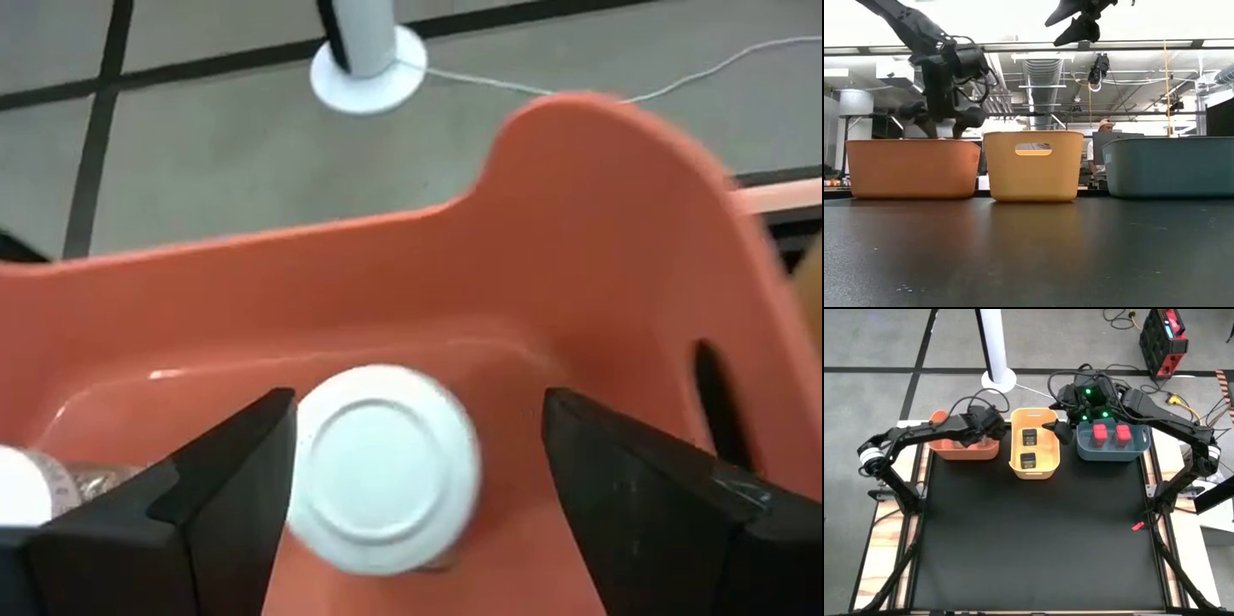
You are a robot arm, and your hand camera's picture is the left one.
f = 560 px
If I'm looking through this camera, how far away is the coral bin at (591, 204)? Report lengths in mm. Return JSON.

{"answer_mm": 157}

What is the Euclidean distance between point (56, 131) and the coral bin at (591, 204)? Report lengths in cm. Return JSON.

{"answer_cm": 174.1}

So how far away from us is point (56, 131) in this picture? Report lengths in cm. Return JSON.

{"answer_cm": 147.4}

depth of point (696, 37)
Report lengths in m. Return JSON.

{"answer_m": 1.350}

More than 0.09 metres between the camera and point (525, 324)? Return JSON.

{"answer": true}

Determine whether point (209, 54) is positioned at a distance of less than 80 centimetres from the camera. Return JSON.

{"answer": false}

